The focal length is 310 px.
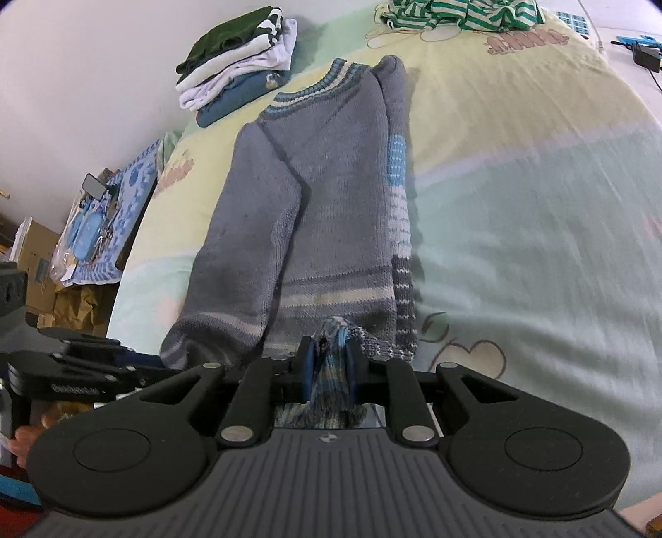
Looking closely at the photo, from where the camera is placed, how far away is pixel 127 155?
2.938ft

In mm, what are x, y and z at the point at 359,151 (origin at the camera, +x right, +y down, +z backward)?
(27, -109, -266)

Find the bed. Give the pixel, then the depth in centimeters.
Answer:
(538,174), 19.2 centimeters

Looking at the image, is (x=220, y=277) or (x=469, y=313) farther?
(x=220, y=277)

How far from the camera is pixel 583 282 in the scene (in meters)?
0.149

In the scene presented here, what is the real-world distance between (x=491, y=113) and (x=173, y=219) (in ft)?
1.471

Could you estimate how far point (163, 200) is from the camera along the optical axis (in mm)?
493

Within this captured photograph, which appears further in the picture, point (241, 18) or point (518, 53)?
point (241, 18)

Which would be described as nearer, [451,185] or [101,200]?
[451,185]

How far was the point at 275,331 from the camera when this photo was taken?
0.232 metres

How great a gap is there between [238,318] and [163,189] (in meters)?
0.412

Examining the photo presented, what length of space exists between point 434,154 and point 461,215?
0.071m

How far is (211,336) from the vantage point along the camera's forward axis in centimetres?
25.2

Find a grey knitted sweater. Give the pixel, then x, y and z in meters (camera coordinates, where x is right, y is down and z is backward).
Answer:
(331, 186), at (0.001, -0.073, -0.260)

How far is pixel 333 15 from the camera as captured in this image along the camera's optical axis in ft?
1.676

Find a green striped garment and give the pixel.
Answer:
[463,13]

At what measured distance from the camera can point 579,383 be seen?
0.128m

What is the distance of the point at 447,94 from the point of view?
0.272 m

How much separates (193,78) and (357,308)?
53.5 cm

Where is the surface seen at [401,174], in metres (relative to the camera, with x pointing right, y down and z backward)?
(0.057, -0.078, -0.237)
